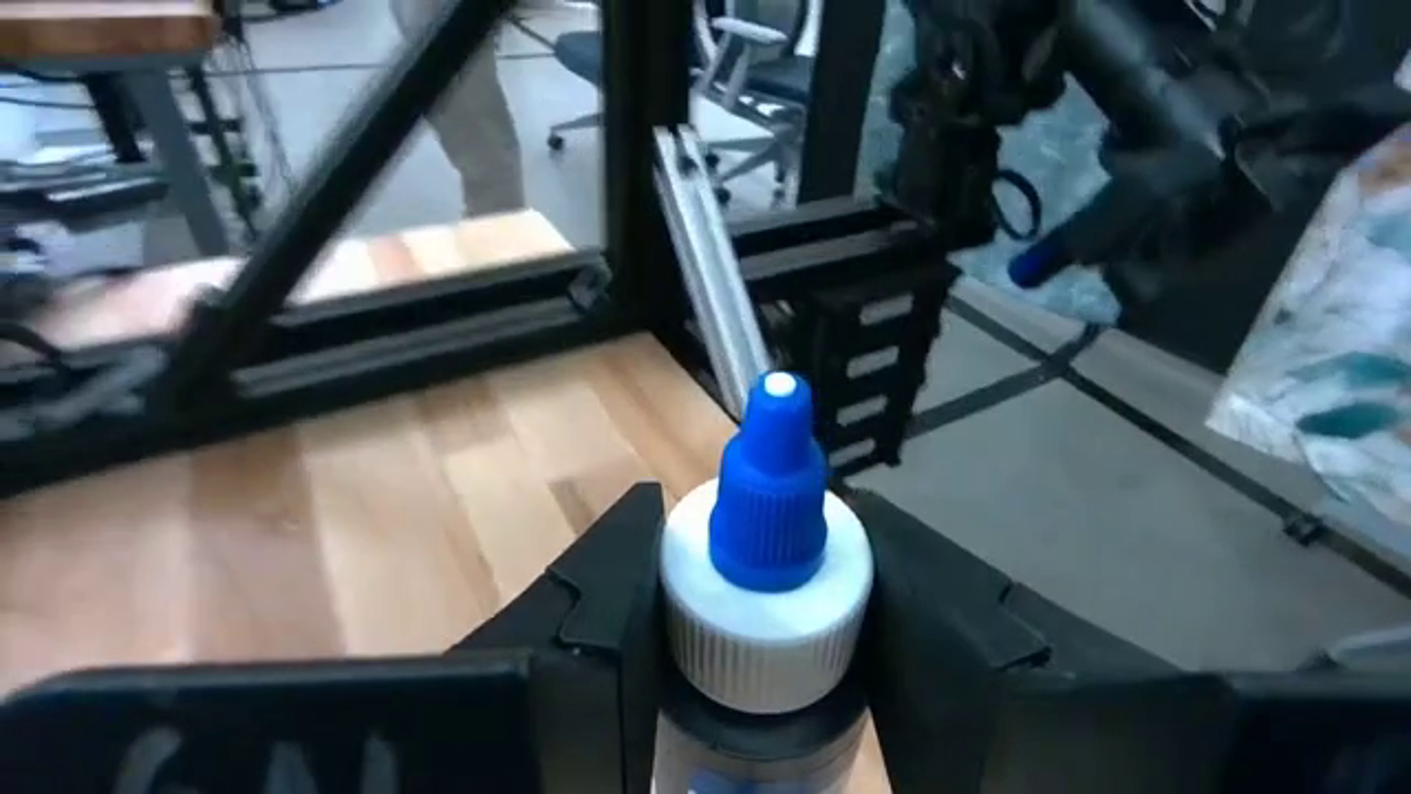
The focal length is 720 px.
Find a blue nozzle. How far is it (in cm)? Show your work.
Location: (766, 517)
Opposite edges: (768, 373), (768, 589)
Size in pixels = 589 − 373 = 216 px
Actual size ≈ 2.6 cm
Distance = focal length × actual size ÷ size in pixels = 720 × 2.6 ÷ 216 = 8.7 cm
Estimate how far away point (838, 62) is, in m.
2.035
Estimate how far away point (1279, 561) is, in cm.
149.3
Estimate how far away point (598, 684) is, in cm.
6.0
